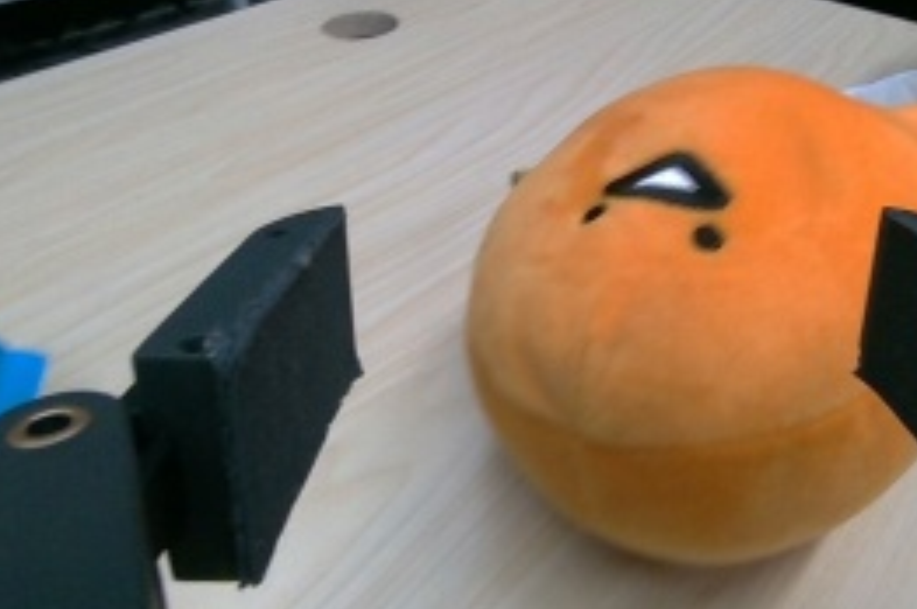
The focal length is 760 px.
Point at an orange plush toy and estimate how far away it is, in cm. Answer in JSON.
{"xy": [673, 264], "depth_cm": 14.9}
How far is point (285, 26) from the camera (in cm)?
49.2
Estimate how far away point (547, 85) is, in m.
0.424
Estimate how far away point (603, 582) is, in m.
0.194
